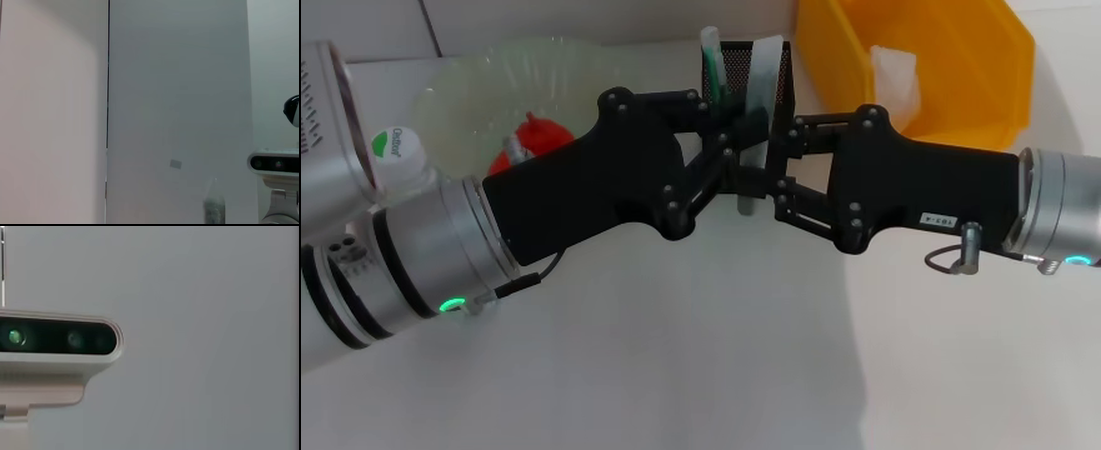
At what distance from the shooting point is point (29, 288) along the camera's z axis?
0.823 metres

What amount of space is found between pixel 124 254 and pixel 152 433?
0.721 feet

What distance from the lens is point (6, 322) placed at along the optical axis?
30.7cm

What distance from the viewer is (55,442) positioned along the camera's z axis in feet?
2.726

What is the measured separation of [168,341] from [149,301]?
55 mm

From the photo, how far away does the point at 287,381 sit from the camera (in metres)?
0.917

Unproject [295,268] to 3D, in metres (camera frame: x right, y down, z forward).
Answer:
(0.190, -0.091, 0.924)

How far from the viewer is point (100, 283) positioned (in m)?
0.848

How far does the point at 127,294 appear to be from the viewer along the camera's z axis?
2.816 feet

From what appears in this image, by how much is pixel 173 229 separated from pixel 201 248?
0.139 ft

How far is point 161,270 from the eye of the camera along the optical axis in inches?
34.33

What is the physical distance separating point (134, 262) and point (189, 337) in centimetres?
11.4

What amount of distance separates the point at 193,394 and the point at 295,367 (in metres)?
0.147

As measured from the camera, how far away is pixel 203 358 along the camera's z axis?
2.906 ft

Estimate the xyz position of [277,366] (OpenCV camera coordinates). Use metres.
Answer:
(0.167, 0.037, 0.914)

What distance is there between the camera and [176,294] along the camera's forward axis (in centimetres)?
87.7

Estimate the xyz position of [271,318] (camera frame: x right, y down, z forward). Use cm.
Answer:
(15.8, -2.5, 91.3)

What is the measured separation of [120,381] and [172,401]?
0.070m
